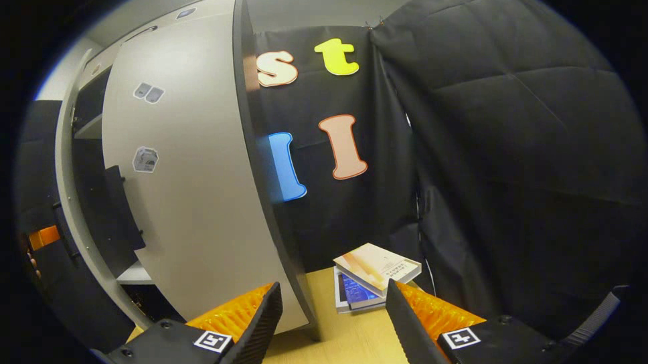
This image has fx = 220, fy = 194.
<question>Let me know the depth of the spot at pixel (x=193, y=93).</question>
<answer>25.5 cm</answer>
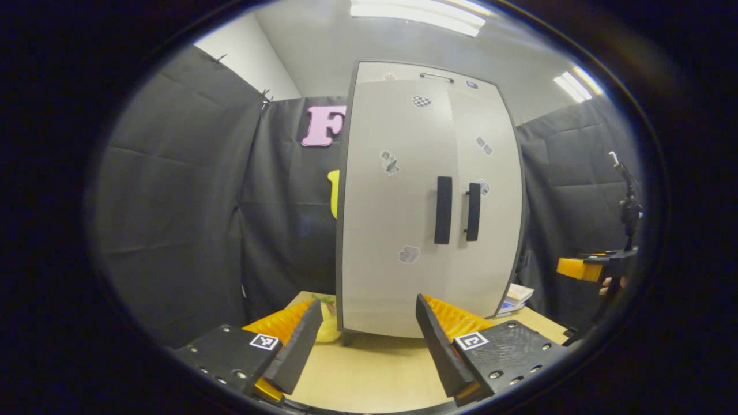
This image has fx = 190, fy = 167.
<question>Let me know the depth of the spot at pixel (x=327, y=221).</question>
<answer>100.5 cm</answer>
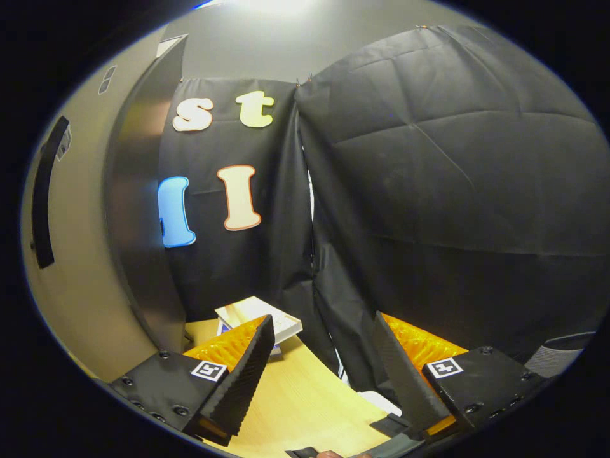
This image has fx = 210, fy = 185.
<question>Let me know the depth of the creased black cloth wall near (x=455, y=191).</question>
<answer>35.7 cm</answer>
